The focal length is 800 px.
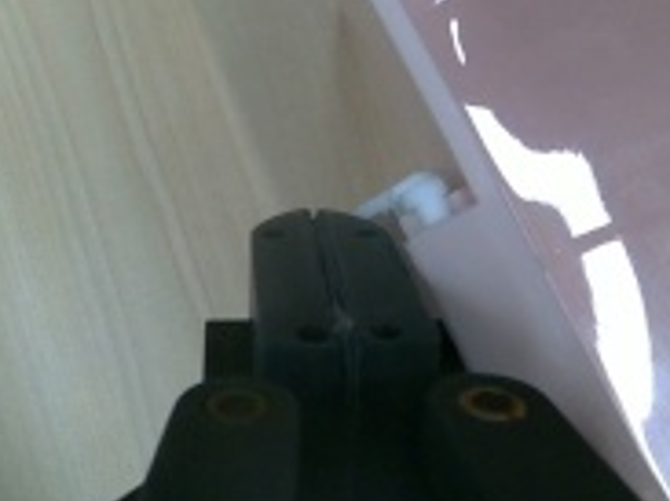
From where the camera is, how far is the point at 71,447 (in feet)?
0.724

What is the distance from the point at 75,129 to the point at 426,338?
171mm

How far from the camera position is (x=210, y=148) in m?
0.219

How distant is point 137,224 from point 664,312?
13.8cm

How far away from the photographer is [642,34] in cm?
20.3

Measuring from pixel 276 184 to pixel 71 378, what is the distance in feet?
0.264

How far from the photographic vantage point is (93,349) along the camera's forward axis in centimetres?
22.1

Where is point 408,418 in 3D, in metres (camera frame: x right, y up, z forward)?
(0.007, -0.017, 0.084)

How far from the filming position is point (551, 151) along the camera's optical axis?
0.673 feet

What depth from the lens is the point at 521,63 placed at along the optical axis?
207mm

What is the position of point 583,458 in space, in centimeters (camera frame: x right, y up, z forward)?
(2.0, -1.7, 6.8)

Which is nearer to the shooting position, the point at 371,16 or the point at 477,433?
the point at 477,433

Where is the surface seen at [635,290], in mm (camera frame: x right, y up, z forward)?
(72, -10, 202)

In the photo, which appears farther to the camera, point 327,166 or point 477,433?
point 327,166

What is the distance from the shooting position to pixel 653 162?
0.202 m

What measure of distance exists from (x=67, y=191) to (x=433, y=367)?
0.168 meters

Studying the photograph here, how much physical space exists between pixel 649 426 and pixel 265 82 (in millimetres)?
130

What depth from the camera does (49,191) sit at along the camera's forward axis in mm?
224

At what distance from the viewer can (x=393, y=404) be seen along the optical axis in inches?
3.28

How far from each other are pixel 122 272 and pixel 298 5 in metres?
0.089

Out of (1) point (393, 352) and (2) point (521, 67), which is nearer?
(1) point (393, 352)
